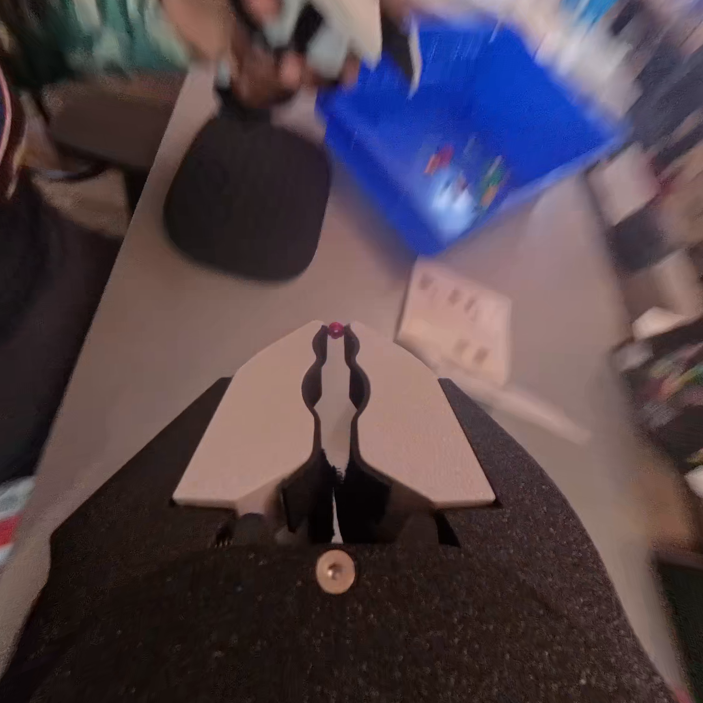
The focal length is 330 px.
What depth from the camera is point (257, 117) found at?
220 millimetres

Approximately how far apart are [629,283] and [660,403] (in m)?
0.20

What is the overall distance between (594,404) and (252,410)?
1.322ft

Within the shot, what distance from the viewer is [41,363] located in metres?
0.21

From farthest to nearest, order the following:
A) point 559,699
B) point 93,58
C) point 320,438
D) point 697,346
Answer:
point 697,346
point 93,58
point 320,438
point 559,699

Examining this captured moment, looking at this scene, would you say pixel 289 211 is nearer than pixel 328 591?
No

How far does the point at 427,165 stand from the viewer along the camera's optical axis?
15.91 inches

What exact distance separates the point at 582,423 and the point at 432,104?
436 mm

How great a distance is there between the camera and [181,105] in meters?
0.30

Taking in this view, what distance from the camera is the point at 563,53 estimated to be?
23.67 inches

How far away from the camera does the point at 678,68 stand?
2.206 feet

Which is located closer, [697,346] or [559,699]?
[559,699]

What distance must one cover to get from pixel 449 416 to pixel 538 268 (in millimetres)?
407

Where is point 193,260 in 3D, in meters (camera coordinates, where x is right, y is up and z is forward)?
(-0.126, 0.073, 0.254)

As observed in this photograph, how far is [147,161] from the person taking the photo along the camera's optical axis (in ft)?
1.04

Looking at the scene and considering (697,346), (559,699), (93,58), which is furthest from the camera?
(697,346)

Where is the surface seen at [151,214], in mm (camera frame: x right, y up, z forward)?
(-162, 111, 257)

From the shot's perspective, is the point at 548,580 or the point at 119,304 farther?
the point at 119,304

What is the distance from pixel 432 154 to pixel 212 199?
0.29m

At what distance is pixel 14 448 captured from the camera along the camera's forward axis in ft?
0.68

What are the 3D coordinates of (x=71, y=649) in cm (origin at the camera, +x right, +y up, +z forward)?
(-3.6, -3.9, 4.2)

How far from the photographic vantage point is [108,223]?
952 millimetres

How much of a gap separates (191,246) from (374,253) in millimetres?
168
